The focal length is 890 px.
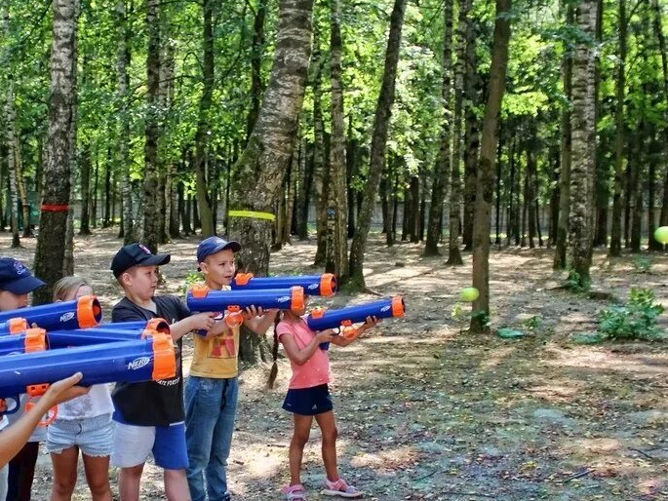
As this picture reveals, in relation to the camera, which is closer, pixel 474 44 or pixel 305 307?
pixel 305 307

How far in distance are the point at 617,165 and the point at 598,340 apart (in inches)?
508

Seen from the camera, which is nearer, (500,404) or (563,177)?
(500,404)

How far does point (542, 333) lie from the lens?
1332 cm

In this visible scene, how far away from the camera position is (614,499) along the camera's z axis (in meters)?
6.44

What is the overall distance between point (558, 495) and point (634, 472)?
2.67 ft

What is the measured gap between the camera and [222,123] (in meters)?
20.5

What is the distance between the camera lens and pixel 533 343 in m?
12.6

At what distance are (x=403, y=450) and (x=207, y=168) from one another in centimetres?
2907

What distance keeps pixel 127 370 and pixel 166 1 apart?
15.4 m

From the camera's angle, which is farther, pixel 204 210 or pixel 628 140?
pixel 628 140

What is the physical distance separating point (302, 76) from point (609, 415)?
4634 millimetres

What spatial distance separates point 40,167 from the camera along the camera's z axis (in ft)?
127

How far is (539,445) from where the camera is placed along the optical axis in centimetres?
786

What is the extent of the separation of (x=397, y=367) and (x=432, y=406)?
208cm

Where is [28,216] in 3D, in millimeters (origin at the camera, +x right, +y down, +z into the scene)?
(-11202, -1259, 31828)

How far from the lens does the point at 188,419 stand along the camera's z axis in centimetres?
576

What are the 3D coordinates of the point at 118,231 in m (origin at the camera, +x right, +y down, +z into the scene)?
(-10.11, -0.91, 41.10)

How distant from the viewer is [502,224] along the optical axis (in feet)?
206

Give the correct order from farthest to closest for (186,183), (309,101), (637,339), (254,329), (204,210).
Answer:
(186,183) → (204,210) → (309,101) → (637,339) → (254,329)

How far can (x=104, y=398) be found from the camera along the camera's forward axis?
499cm

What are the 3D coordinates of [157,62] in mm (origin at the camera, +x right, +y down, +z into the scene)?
(-3369, -3577, 16910)

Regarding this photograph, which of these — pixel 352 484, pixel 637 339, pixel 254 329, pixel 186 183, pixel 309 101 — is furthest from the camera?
pixel 186 183
